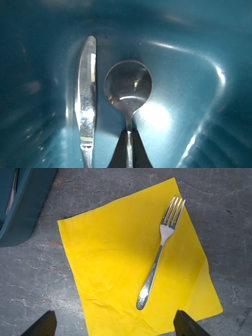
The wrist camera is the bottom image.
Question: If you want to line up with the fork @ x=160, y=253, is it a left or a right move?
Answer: Right.

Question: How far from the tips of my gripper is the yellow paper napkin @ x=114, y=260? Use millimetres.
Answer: 121 millimetres.

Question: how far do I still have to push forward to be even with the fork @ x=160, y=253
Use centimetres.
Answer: 11.3 centimetres.

